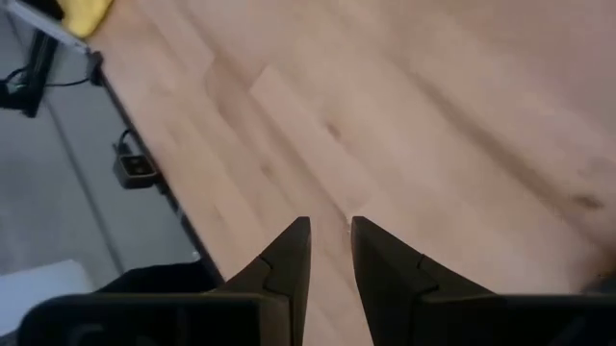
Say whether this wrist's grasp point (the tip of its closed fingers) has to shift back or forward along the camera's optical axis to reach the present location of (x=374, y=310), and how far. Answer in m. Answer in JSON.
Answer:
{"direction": "back", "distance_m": 0.024}

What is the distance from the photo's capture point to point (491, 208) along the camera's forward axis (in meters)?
0.24

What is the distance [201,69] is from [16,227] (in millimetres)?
3909

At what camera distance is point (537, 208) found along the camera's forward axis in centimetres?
22.6

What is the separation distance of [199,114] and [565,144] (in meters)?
0.39

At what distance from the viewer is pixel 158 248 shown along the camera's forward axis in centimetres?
50.5

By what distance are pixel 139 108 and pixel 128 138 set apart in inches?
2.16

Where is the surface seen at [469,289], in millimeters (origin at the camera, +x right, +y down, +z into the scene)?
(32, 22, 60)

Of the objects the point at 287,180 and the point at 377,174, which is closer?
the point at 377,174

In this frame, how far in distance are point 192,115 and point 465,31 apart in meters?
0.34

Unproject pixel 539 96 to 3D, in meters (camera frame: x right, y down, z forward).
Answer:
(0.168, -0.057, 0.223)

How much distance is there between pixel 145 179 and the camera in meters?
0.45

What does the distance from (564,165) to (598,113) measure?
38 millimetres

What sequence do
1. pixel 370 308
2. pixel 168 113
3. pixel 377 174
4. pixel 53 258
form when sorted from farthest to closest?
pixel 53 258 → pixel 168 113 → pixel 377 174 → pixel 370 308

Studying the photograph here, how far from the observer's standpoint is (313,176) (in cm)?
32.9

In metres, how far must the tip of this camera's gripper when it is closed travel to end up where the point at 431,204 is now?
0.18

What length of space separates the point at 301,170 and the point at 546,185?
0.21 metres

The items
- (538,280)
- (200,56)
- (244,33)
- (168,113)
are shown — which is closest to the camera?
(538,280)

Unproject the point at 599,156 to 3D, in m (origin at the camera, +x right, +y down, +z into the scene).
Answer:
(0.197, -0.013, 0.207)

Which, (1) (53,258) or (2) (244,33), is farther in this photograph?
(1) (53,258)

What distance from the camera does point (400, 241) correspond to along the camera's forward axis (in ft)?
0.28

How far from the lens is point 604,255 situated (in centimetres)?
20.8

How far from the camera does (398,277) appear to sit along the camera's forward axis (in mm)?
69

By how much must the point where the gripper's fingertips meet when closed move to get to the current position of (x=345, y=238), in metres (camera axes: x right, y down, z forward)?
(0.028, 0.045, 0.203)

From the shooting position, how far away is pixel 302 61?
1.080ft

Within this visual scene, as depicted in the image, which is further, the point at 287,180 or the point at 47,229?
the point at 47,229

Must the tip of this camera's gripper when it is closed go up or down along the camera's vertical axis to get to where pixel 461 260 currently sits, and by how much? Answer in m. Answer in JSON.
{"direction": "down", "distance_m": 0.052}
